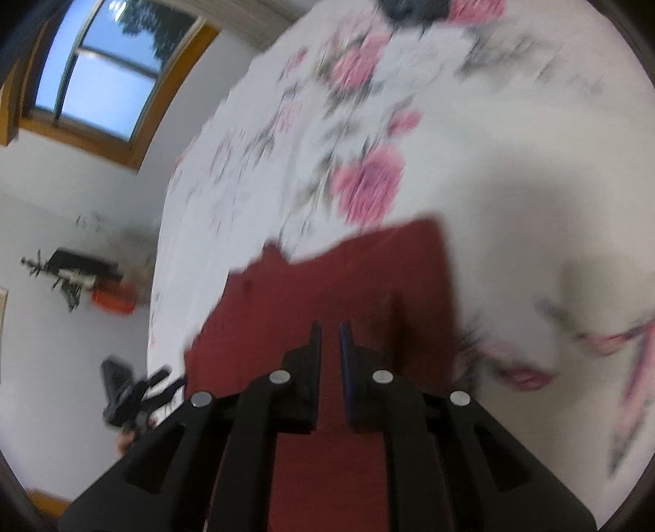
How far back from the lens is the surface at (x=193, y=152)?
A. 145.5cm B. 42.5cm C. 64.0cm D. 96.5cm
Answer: D
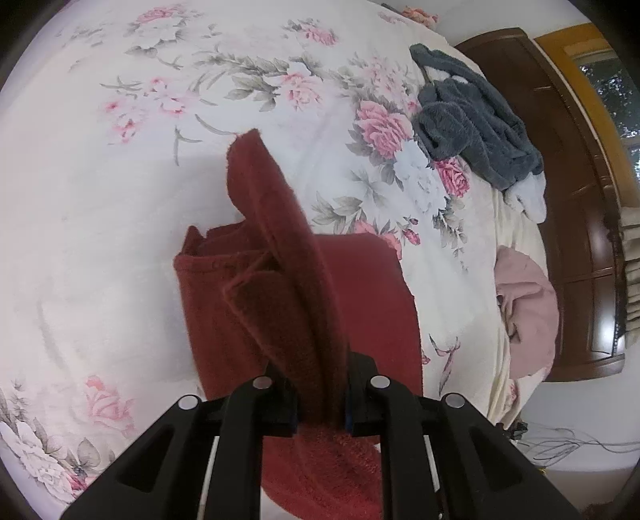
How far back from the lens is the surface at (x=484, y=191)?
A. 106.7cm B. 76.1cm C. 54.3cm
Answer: C
